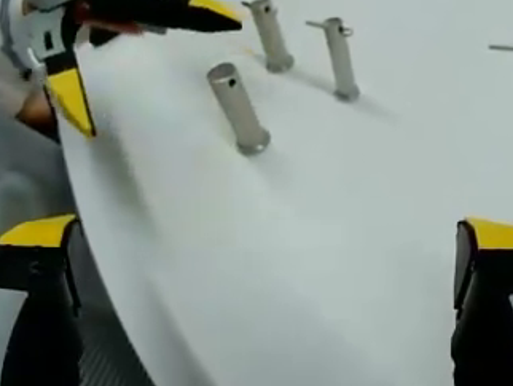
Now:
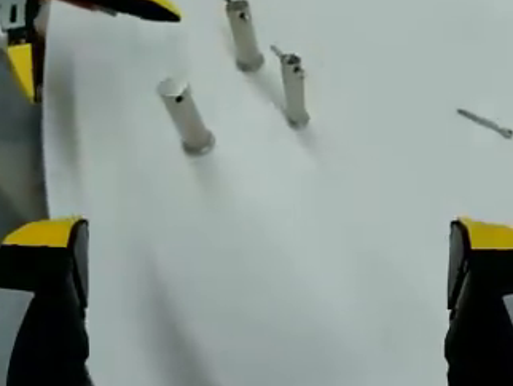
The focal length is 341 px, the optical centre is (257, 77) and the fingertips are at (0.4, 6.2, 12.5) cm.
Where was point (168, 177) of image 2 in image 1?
[235, 180]
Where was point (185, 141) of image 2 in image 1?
[239, 141]
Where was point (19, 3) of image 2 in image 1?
[53, 29]
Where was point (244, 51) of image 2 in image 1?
[273, 51]
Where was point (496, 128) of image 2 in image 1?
out of view
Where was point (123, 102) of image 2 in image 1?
[171, 131]
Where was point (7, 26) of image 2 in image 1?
[43, 55]
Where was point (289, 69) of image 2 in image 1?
[333, 31]
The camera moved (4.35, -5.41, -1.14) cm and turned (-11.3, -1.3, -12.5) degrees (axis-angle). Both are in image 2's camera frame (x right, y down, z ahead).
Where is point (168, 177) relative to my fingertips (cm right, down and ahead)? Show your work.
Same point in image 1: (235, 180)
Lens distortion: small
Corrected for the turn = (235, 180) rotated by (11.3, 1.3, 12.5) degrees = (230, 104)
Parallax in y = 104 − 177 = -73 px
Pixels from centre = 104 − 77 = 27 px
Depth = (focal length × move down − pixels from centre × move ahead) / parallax = (341 × (-5.41) − 27 × (-1.14)) / (-73) = (-1844.81 − (-30.78)) / (-73) = -1814.03 / (-73) = 24.8 cm
Right of the camera ≈ -6.9 cm
Down from the camera ≈ 7.8 cm
Offset = (right, down, depth) − fingertips = (-6.9, 7.8, 24.8) − (0.4, 6.2, 12.5) = (-7.3, 1.6, 12.3) cm
If I closed now, would that point be between the fingertips? no
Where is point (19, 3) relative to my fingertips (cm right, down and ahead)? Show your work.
Same point in image 1: (53, 29)
Lens distortion: large, but it has little effect on this depth
Corrected for the turn = (53, 29) rotated by (11.3, 1.3, 12.5) degrees = (74, -86)
Parallax in y = -86 − 3 = -89 px
Pixels from centre = -86 − 77 = -163 px
Depth = (focal length × move down − pixels from centre × move ahead) / parallax = (341 × (-5.41) − (-163) × (-1.14)) / (-89) = (-1844.81 − 185.82) / (-89) = -2030.63 / (-89) = 22.8 cm
Right of the camera ≈ -19.8 cm
Down from the camera ≈ -6.1 cm
Offset = (right, down, depth) − fingertips = (-19.8, -6.1, 22.8) − (0.4, 6.2, 12.5) = (-20.2, -12.3, 10.3) cm
If I closed now, would that point be between the fingertips? no
